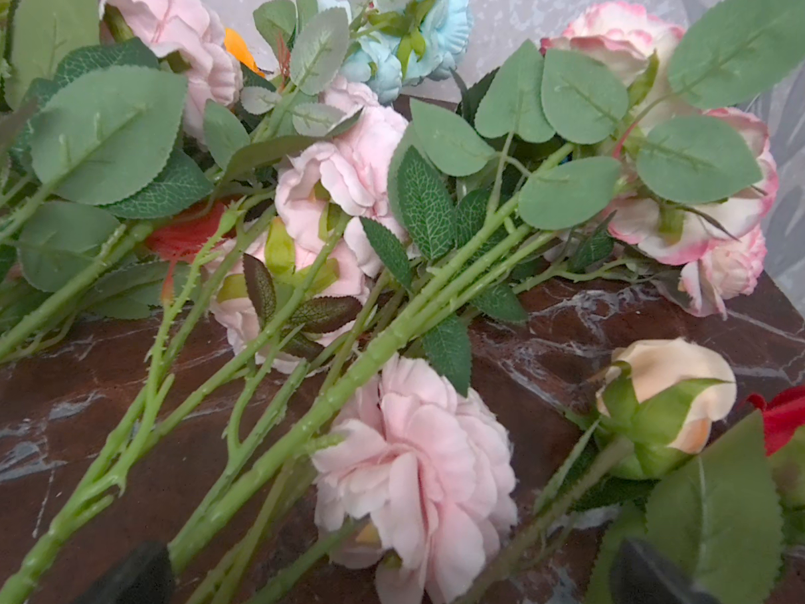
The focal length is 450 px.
Q1. in the image, relative to the cream rosebud, is the frilly pink bloom left or right?
A1. Left.

Q2. For the flowers to end up at the cream rosebud, does it shift right or left?
A2. Right.

Q3. Benchmarked against the flowers, is the frilly pink bloom farther or closer from the viewer's standpoint?
A3. Closer.

Q4. Would the fingertips stop short of the cream rosebud with the gripper advancing 200 mm?
A4. Nope.

